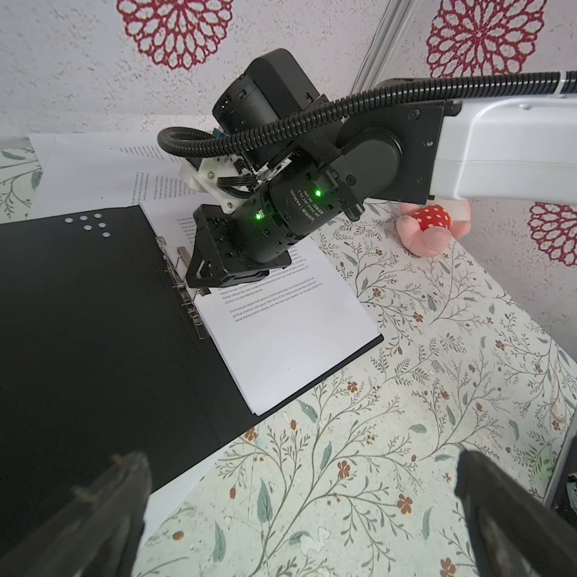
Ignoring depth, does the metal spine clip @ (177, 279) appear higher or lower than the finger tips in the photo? higher
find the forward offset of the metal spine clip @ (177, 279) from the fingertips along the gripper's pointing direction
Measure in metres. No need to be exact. 0.29
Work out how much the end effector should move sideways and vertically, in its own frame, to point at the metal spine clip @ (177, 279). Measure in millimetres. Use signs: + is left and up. [+152, -79]
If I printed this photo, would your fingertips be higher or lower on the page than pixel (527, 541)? higher
